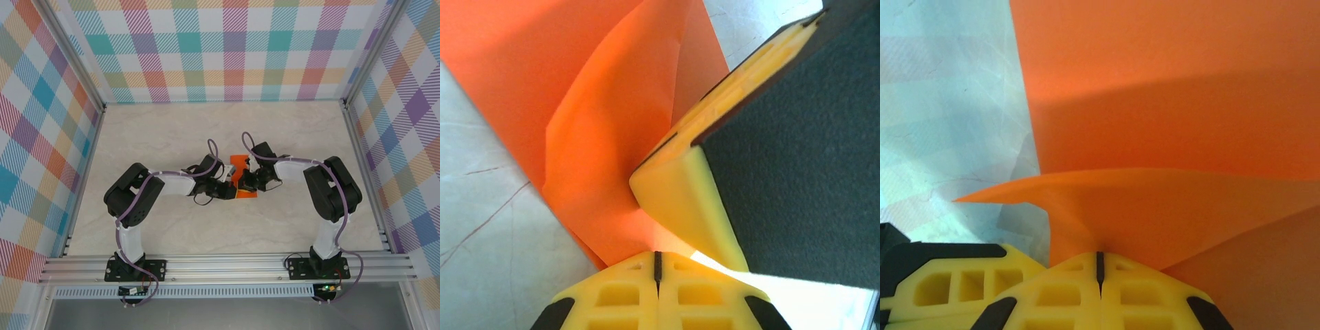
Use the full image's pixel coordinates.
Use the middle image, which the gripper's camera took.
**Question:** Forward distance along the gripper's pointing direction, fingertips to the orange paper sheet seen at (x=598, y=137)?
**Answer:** 11 millimeters more.

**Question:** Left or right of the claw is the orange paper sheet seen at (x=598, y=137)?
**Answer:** Pretty sure it's left.

